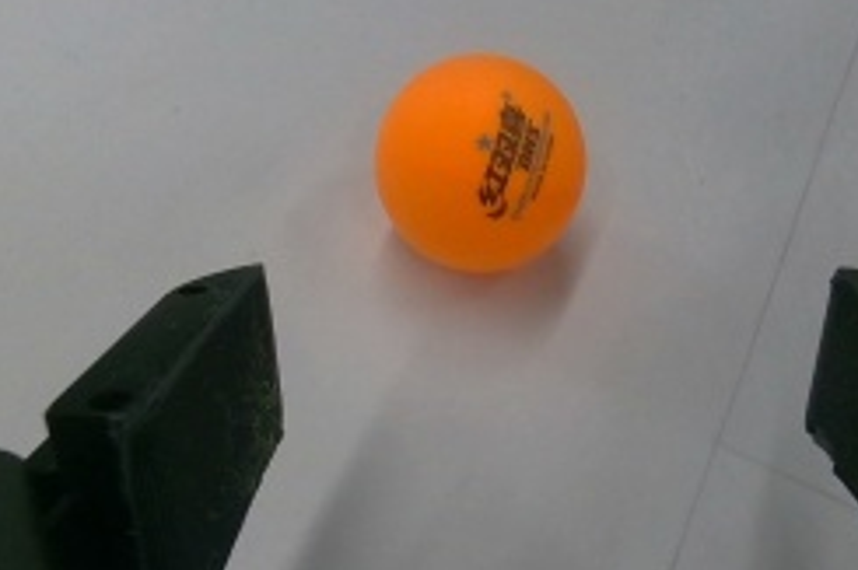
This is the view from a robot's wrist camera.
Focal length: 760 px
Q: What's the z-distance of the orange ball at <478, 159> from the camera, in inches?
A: 5.0 in
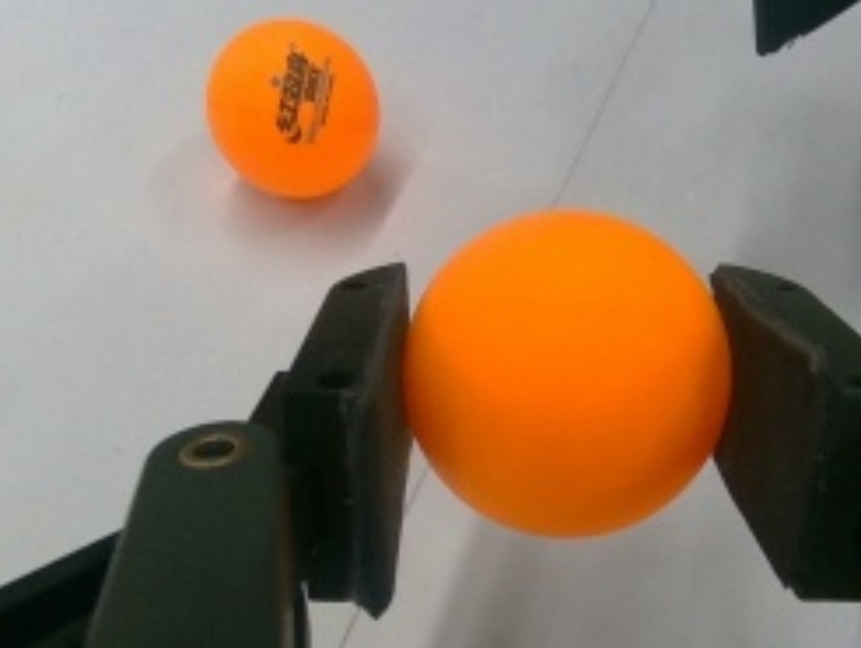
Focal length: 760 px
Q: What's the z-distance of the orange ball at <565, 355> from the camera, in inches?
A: 2.8 in
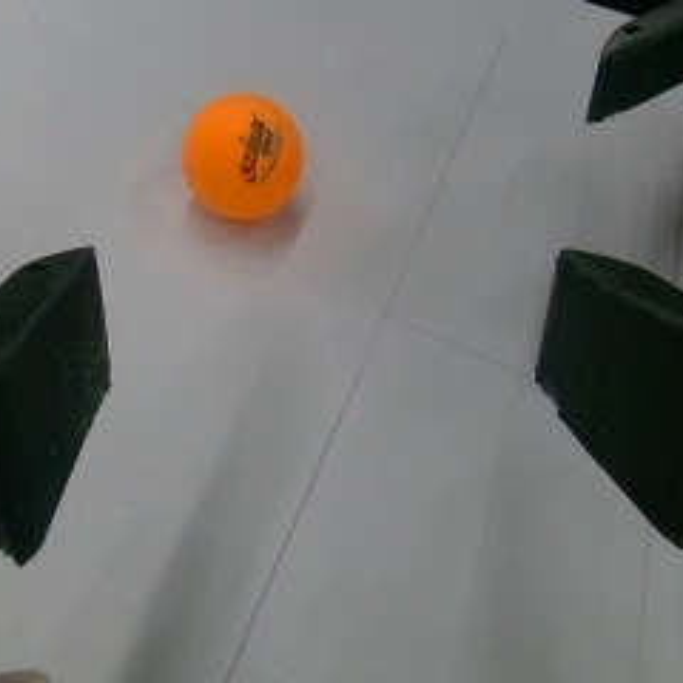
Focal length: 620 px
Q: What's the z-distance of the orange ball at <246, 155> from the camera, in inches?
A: 7.3 in
